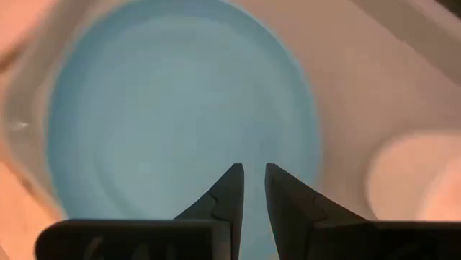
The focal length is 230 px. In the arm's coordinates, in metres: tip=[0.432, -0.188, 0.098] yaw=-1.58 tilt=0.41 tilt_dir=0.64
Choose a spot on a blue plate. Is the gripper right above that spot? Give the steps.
Blue plate: pixel (181, 98)
Spot straight below the gripper: (271, 149)
Offset right in the picture: about -0.084 m
Offset up in the picture: about 0.045 m
Picture right, in the arm's axes = (cos(yaw), sin(yaw)) = (cos(-1.58), sin(-1.58)) = (-0.009, -1.000)
Picture up, in the arm's axes = (-sin(yaw), cos(yaw)) = (1.000, -0.009)
Move = offset right * picture right + offset up * picture up = -0.084 * (-0.009, -1.000) + 0.045 * (1.000, -0.009) = (0.046, 0.084) m
Goal = tip + move = (0.432, -0.188) + (0.046, 0.084) = (0.478, -0.104) m
Distance to move = sqrt(0.046^2 + 0.084^2) = 0.096 m
Lined up (within 0.02 m)? 0.096 >= 0.02, so no
